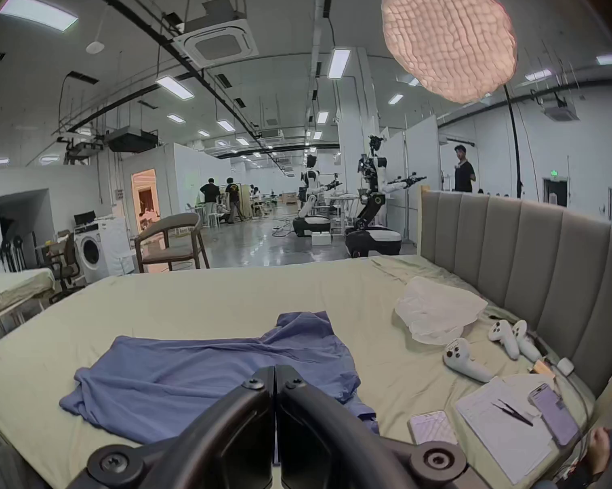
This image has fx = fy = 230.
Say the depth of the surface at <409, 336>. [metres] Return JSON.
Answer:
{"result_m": 0.53}
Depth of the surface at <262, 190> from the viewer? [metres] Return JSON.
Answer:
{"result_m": 7.77}
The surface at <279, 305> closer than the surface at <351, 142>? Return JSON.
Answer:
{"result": true}
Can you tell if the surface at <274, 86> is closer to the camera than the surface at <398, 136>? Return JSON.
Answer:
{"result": false}
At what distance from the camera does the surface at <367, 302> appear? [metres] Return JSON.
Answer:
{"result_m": 0.73}
